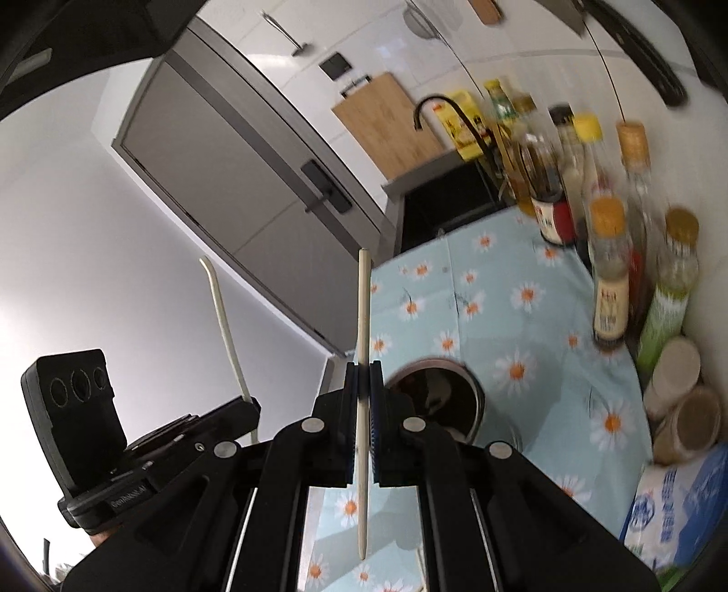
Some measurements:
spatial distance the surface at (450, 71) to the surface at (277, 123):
68.9 centimeters.
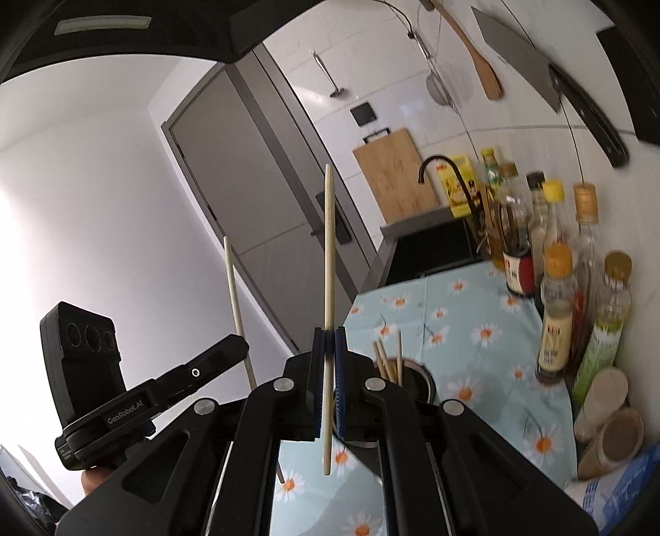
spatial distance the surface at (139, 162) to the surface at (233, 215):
77.2 centimeters.
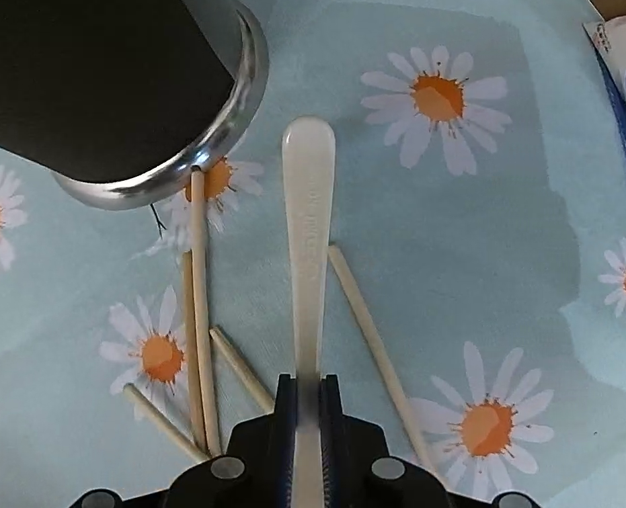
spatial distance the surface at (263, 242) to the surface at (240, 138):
4.7 centimeters.
